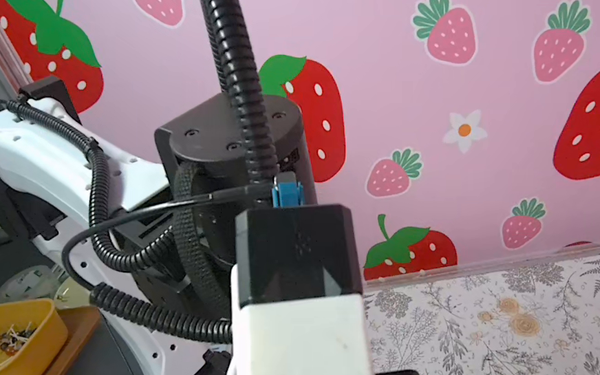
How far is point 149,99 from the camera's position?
2.354ft

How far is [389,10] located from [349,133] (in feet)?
0.544

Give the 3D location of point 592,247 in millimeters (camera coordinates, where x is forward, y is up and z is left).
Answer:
(740, -96, -507)

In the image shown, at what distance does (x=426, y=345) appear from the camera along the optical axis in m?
0.628

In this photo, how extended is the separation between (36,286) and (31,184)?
0.705 m

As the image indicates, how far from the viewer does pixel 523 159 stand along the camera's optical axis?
2.250ft

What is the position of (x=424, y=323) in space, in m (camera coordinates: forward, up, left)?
(0.661, -0.192, -0.189)

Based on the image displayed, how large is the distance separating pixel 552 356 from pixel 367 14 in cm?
48.1

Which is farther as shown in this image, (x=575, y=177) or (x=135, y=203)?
(x=575, y=177)

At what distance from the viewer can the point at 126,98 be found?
2.365 ft

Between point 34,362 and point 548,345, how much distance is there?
0.785m

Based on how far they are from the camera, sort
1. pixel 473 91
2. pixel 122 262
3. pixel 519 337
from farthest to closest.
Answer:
pixel 473 91 > pixel 519 337 > pixel 122 262

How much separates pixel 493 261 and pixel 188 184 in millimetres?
682

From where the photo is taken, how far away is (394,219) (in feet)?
2.501

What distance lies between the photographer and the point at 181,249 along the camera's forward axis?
23.9 centimetres

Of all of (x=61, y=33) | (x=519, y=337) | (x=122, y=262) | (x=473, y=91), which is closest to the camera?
(x=122, y=262)

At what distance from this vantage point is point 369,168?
0.724 meters

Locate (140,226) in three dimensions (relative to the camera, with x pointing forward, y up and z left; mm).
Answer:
(282, -23, 91)

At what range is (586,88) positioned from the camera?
625mm

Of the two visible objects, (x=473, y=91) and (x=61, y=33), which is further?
(x=61, y=33)

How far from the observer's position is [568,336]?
22.39 inches

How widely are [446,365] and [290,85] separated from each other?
0.423 meters

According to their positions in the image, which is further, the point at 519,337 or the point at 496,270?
the point at 496,270
